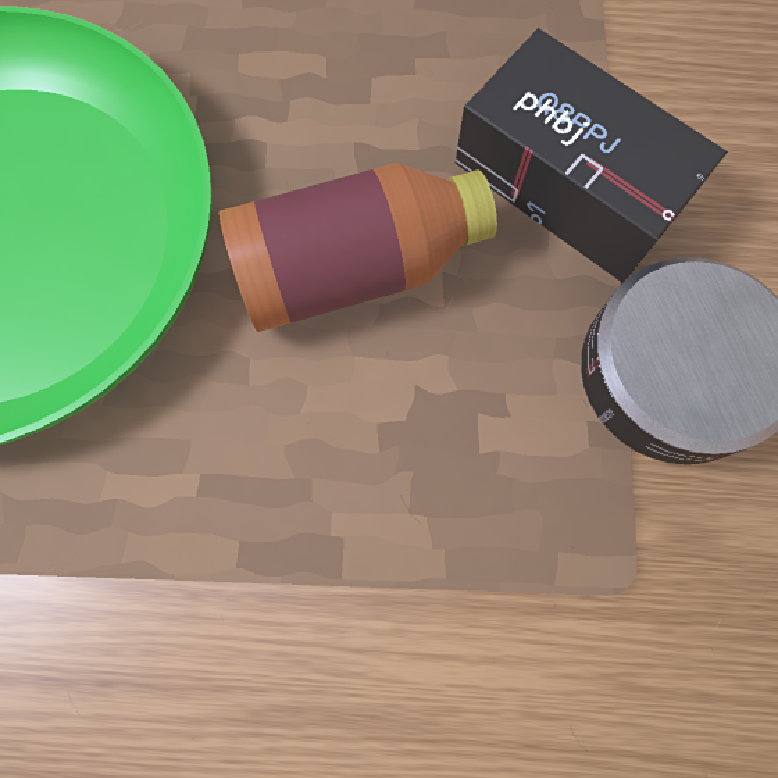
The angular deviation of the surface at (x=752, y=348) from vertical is 90 deg.
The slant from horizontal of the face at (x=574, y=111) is 0 deg.
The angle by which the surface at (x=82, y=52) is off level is 48 deg.
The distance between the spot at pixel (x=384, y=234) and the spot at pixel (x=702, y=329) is 0.135 meters.
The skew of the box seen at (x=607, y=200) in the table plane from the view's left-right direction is 40 deg.
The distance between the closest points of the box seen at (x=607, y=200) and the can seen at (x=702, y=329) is 0.005 meters.
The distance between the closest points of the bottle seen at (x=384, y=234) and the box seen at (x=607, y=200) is 0.015 meters.
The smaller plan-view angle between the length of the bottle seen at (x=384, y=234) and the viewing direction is 73 deg.
